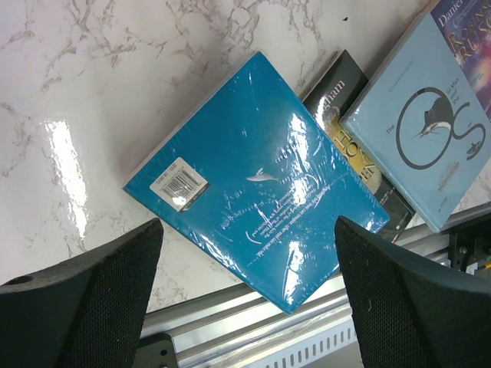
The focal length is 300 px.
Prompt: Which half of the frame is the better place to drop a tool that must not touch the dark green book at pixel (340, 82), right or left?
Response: left

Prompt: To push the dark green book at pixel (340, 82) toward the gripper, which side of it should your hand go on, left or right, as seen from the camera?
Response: right

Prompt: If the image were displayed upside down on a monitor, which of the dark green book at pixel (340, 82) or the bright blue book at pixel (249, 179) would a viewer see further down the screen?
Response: the dark green book

